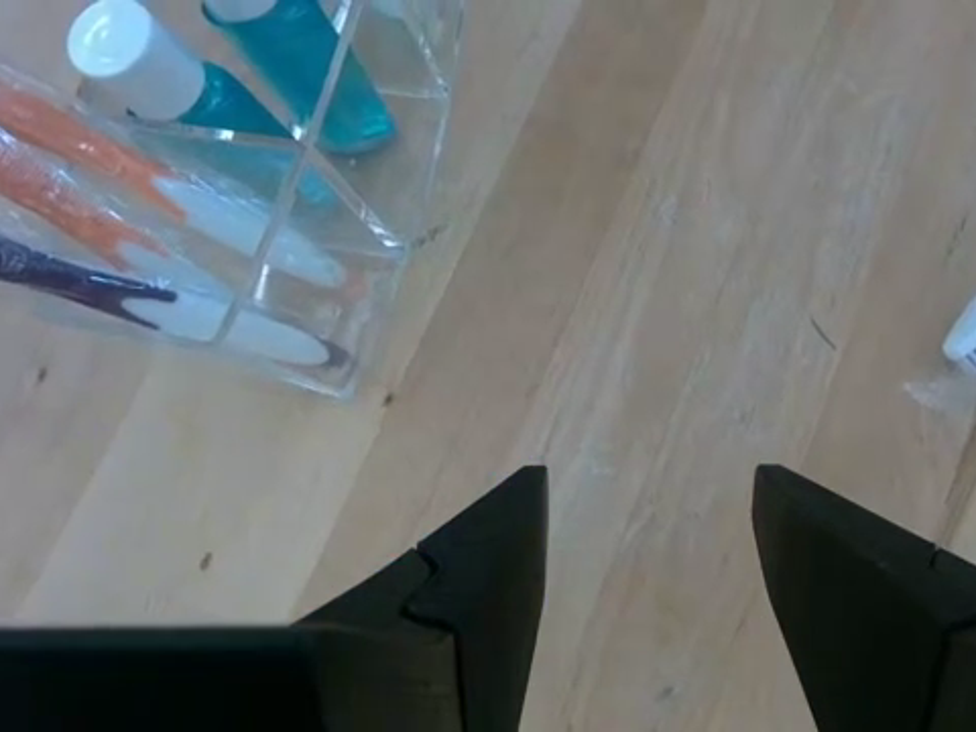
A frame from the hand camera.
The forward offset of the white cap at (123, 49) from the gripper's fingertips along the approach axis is 8 cm.
